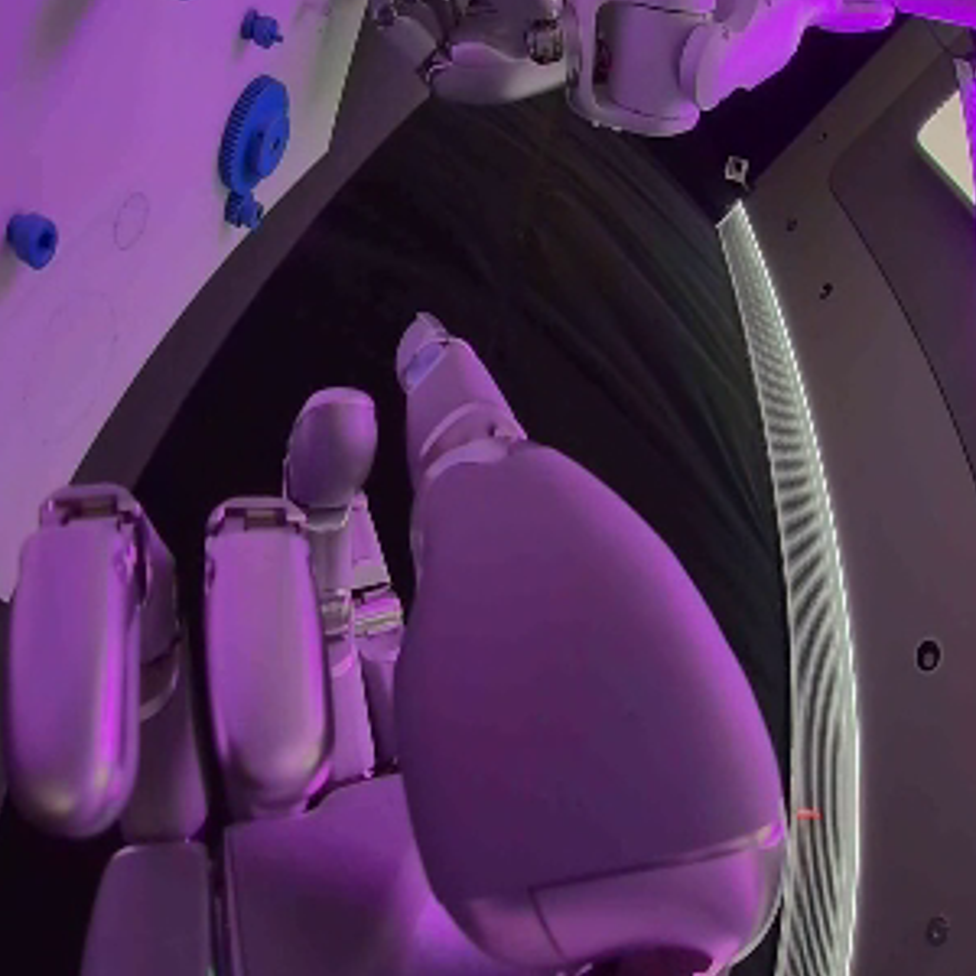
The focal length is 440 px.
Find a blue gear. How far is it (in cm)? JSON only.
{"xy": [255, 138], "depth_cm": 19.7}
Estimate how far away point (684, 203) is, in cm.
226.0
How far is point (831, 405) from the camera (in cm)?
131.7
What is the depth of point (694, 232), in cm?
210.3
